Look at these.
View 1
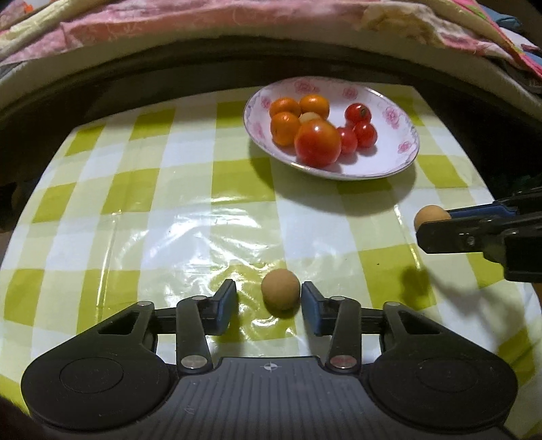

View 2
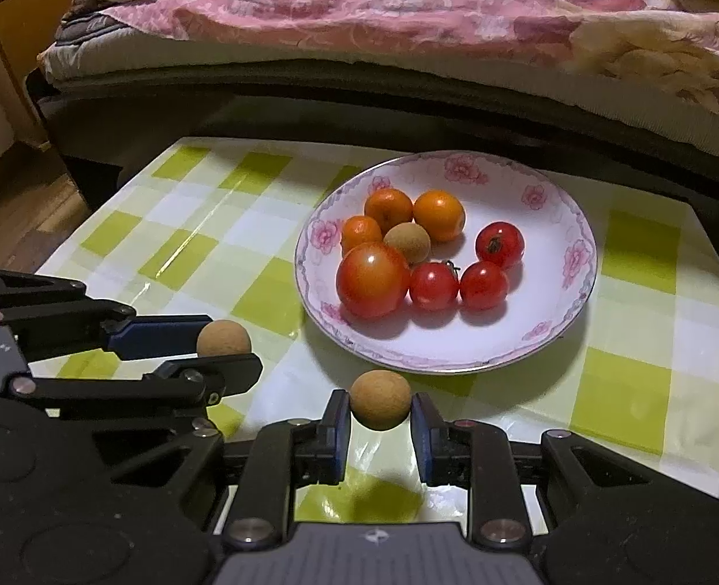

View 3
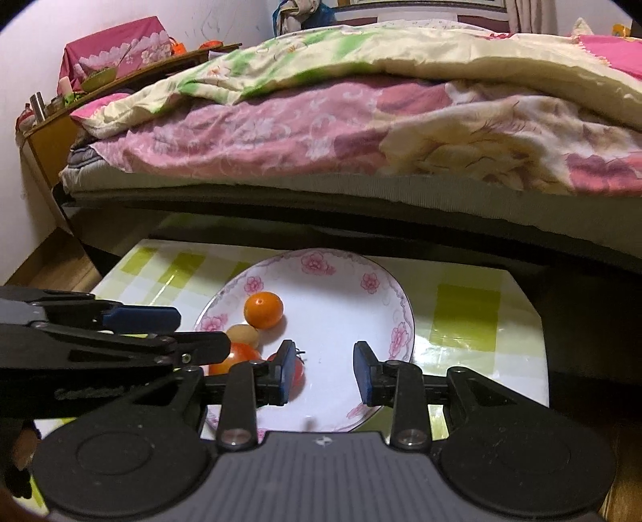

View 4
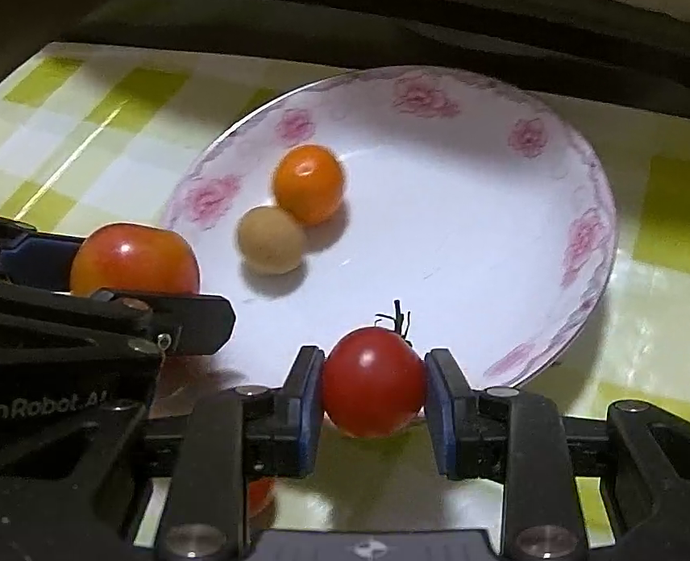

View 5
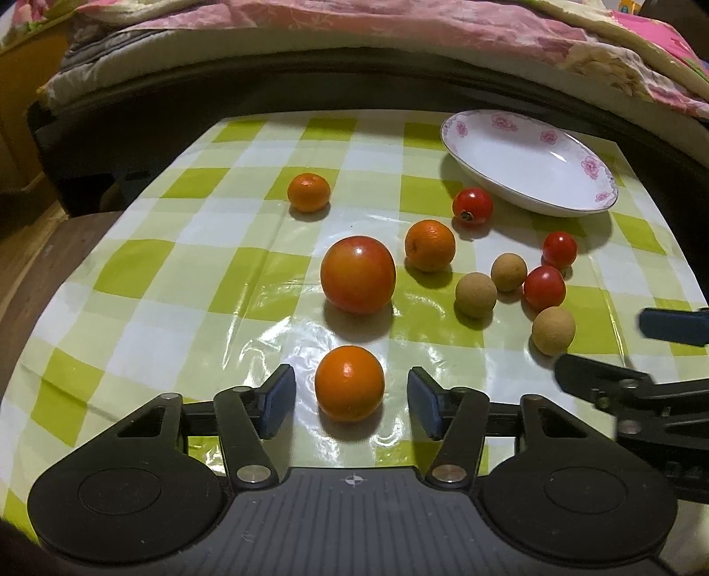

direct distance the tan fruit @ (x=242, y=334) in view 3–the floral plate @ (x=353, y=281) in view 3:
0.108 m
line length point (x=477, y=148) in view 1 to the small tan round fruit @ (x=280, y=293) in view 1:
0.535 m
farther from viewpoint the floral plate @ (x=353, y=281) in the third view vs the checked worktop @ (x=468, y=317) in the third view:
the floral plate
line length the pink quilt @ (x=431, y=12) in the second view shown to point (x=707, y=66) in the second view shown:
0.190 m
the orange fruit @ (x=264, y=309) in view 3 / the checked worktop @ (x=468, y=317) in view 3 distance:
0.174 m
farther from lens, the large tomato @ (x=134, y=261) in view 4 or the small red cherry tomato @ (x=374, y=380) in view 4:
the large tomato
